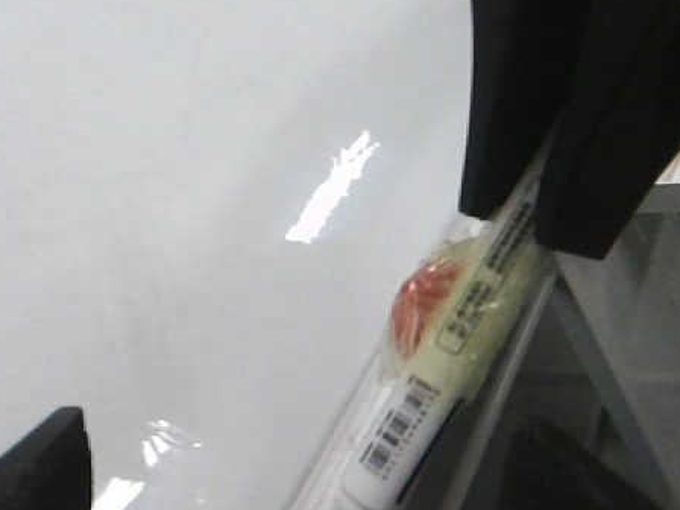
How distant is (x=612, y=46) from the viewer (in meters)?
0.147

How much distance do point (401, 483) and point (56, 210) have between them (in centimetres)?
18.6

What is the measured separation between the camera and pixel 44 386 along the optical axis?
0.258 m

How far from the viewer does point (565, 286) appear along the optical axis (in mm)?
510

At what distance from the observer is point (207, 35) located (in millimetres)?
357

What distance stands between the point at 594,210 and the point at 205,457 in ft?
0.555

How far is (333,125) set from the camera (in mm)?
365

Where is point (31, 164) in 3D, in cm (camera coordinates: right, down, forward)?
(-12.3, -3.6, 29.2)

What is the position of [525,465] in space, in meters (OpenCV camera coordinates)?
(0.026, 0.029, 0.107)

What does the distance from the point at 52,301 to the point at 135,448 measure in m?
0.063

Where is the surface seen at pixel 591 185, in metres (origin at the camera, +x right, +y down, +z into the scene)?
(0.052, -0.014, 0.159)

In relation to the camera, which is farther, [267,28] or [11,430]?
[267,28]

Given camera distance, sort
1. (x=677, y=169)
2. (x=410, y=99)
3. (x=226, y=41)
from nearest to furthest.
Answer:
(x=226, y=41)
(x=410, y=99)
(x=677, y=169)

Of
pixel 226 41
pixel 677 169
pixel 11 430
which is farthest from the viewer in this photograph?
pixel 677 169

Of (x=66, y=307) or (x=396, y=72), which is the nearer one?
(x=66, y=307)

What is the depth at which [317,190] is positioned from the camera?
344 mm

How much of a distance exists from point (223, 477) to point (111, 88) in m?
0.172

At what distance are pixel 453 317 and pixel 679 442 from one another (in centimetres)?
56.1

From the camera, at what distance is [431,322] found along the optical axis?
0.566 feet

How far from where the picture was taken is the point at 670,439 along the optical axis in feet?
2.077

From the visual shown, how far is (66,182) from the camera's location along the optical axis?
0.295m

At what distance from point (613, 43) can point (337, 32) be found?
0.263 m
